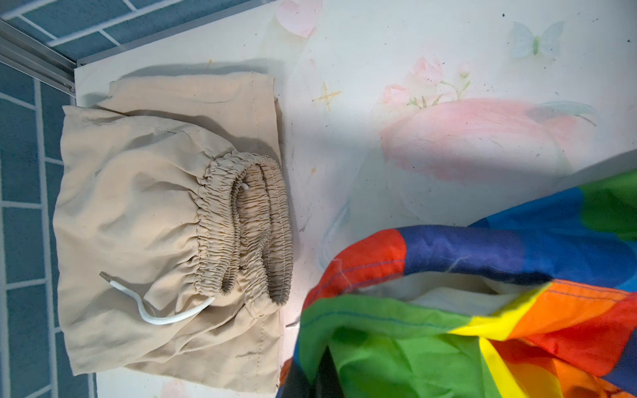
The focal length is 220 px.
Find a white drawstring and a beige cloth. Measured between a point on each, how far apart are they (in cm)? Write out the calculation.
White drawstring: pixel (153, 319), depth ~ 20.1 cm
Beige cloth: pixel (171, 216), depth ~ 20.8 cm
Gap in the image plane ~ 8.7 cm
Depth gap = 20.8 - 20.1 = 0.7 cm
Distance = sqrt(gap in the image plane**2 + depth gap**2) = sqrt(8.7**2 + 0.7**2) = 8.7 cm
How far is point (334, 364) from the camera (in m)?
0.076
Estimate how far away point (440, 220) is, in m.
0.217
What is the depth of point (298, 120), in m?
0.243
